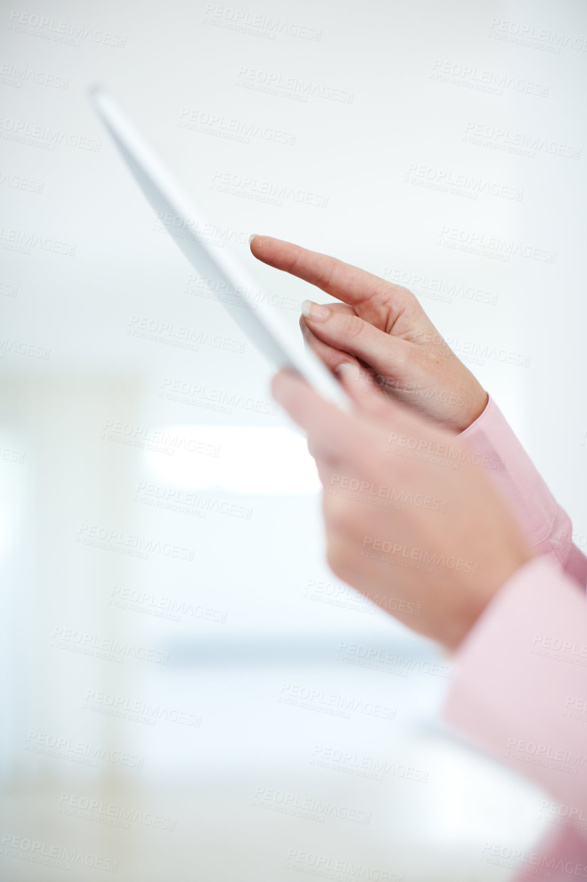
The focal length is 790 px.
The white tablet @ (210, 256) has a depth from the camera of 35 centimetres.
